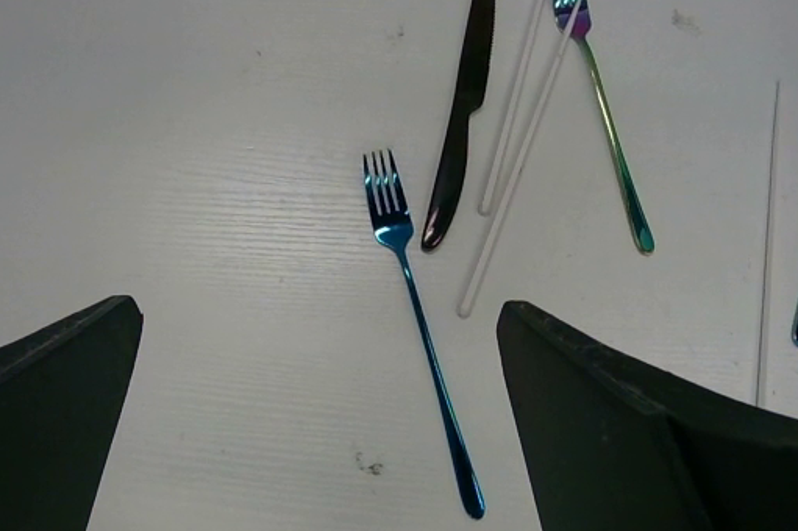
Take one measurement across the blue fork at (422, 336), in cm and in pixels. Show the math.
Real size ≈ 21.8 cm
Opposite edges: (372, 153), (472, 518)
Apparent size = √((472 − 372)² + (518 − 153)²) = 378 px
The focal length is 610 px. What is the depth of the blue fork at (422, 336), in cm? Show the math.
Distance from the camera = focal length × real size ÷ apparent size = 610 × 21.8 ÷ 378 = 35.2 cm
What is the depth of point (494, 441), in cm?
34.0
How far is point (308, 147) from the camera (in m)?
0.384
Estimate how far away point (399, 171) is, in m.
0.381
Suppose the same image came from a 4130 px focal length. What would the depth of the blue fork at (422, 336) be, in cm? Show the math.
Distance from the camera = focal length × real size ÷ apparent size = 4130 × 21.8 ÷ 378 = 238.2 cm
